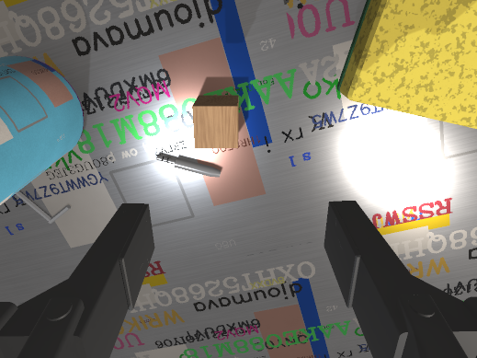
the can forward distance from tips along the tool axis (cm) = 4.7
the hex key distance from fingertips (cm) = 21.1
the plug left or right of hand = left
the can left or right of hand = left
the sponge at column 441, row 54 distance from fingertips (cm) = 15.1
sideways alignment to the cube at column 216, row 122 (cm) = left by 1.3
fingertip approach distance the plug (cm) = 11.2
